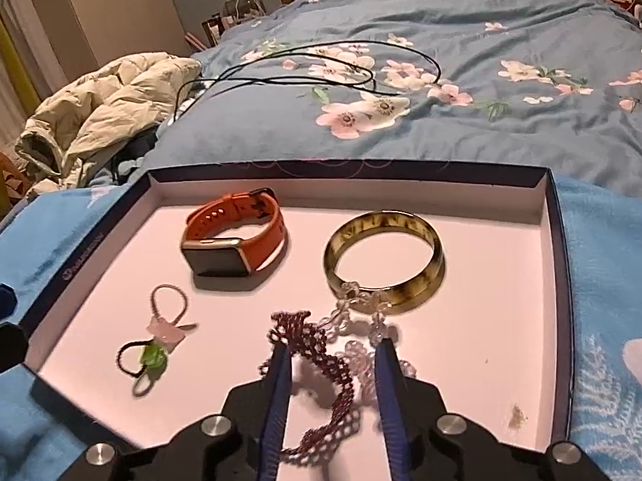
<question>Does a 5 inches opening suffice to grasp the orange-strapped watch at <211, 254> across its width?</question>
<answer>Yes</answer>
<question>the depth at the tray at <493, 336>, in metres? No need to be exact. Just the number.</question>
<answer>0.16</answer>
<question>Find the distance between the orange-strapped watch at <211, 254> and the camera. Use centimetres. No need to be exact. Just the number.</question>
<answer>21</answer>
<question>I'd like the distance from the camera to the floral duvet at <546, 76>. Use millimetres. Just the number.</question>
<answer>577</answer>
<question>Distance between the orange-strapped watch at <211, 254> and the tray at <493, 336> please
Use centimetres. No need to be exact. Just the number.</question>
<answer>15</answer>
